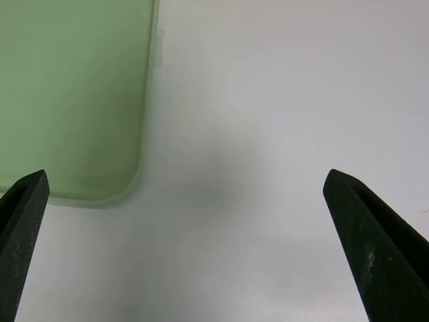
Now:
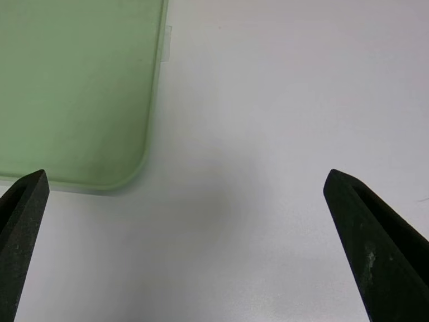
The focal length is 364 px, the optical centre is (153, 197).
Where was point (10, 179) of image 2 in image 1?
[1, 194]
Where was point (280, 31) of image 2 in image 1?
[278, 31]
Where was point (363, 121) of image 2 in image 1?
[364, 127]
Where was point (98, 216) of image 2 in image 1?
[94, 230]
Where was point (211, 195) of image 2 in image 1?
[209, 207]
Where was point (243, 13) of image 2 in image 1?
[239, 13]
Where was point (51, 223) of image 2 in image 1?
[46, 238]
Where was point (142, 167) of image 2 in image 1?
[138, 179]
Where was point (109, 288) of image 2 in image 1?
[108, 304]
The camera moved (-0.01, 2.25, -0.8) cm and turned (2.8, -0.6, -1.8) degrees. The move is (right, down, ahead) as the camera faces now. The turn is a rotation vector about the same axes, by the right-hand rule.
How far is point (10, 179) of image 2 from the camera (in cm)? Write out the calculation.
Same point in image 1: (1, 194)
Lens distortion: small
With the camera's turn undone = (1, 194) rotated by (-2.8, 0.6, 1.8) degrees = (5, 207)
Disparity in y = 207 − 179 = 28 px
Pixels from centre = 207 − 197 = 10 px
Depth = (focal length × move down − pixels from centre × move ahead) ÷ disparity = (364 × 2.25 − 10 × (-0.8)) ÷ 28 = (819 − (-8)) ÷ 28 = 827 ÷ 28 = 29.5 cm
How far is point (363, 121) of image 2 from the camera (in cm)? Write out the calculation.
Same point in image 1: (364, 127)
Lens distortion: small
With the camera's turn undone = (364, 127) rotated by (-2.8, 0.6, 1.8) degrees = (369, 152)
Disparity in y = 152 − 121 = 31 px
Pixels from centre = 152 − 197 = -45 px
Depth = (focal length × move down − pixels from centre × move ahead) ÷ disparity = (364 × 2.25 − (-45) × (-0.8)) ÷ 31 = (819 − 36) ÷ 31 = 783 ÷ 31 = 25.3 cm
